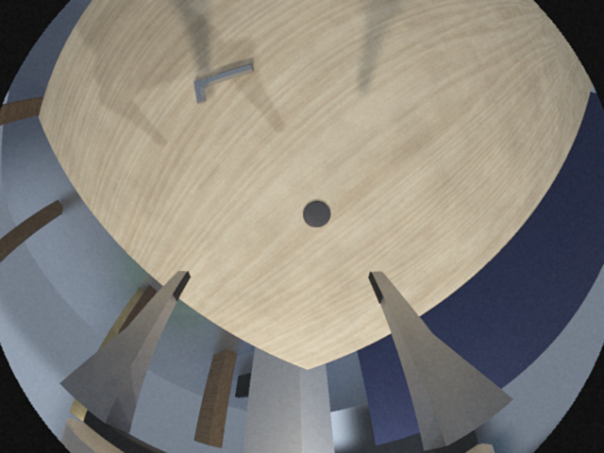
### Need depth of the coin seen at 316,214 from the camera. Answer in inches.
About 6.7 in.

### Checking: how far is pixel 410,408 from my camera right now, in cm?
About 29.6 cm.

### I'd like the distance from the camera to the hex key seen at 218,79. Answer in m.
About 0.113 m.

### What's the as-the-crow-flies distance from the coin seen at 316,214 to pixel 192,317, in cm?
About 172.2 cm.

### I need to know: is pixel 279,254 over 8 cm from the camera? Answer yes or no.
Yes.

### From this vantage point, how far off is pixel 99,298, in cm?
About 139.9 cm.

